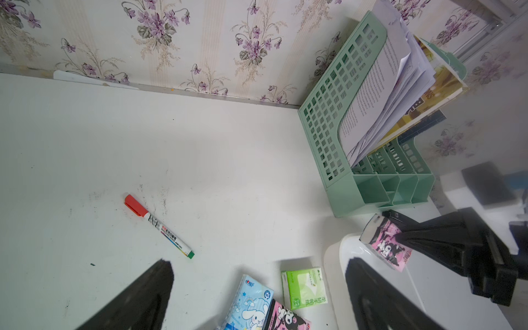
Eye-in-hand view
To be level with the green packet at (303, 284), the gripper must still advance 13.5 cm.
Along its own axes, the gripper should go toward the green packet at (303, 284) by 7.4 cm to the right and 23.5 cm down.
The planar move that aligns the end effector with the blue packet at (248, 312) is 1.8 cm to the left and 22.1 cm down.
Compared with the fingertips, the marker pen at (132, 204) sits off to the side by 20.9 cm to the left.
